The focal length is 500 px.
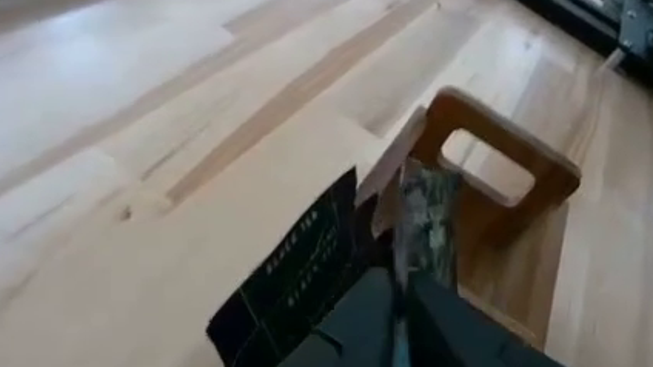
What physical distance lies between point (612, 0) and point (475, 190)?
0.511 m

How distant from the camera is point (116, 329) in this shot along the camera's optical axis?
0.162m

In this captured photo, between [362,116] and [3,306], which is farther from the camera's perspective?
[362,116]

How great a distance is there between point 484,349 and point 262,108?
8.24 inches

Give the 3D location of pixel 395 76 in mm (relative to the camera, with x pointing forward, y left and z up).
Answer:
(327, -45, 69)

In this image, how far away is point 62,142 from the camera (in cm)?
20.5

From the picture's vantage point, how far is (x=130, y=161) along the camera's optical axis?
210 mm

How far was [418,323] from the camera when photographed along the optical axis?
87mm

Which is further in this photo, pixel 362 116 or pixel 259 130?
pixel 362 116

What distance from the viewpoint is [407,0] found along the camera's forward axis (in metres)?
0.414

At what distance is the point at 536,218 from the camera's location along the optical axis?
21.0 cm

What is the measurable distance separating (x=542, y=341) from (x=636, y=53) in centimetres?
42.7

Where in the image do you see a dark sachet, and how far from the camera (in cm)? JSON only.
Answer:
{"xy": [294, 286], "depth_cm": 14.2}

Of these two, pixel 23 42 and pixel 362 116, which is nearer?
pixel 23 42

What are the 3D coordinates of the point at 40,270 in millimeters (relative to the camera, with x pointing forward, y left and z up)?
(167, 93, -29)

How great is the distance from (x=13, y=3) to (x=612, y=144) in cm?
39.2

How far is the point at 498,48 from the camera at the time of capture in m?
0.415

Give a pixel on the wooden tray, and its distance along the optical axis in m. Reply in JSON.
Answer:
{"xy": [505, 221], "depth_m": 0.220}

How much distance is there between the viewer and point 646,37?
50.3 centimetres
